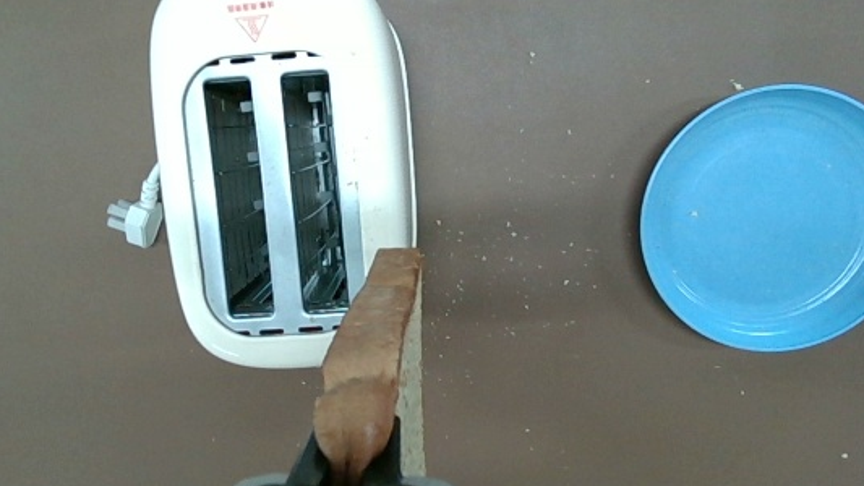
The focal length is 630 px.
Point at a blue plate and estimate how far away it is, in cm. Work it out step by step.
Position in the image: (774, 214)
Edge pixels: (773, 86), (773, 350)
Size in the image = 350 - 86 = 264 px
Physical size ≈ 19.8 cm
Depth = focal length × physical size / size in the image = 630 × 19.8 / 264 = 47.2 cm
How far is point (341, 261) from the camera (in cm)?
35.1
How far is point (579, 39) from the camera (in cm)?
46.6
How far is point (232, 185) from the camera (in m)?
0.35
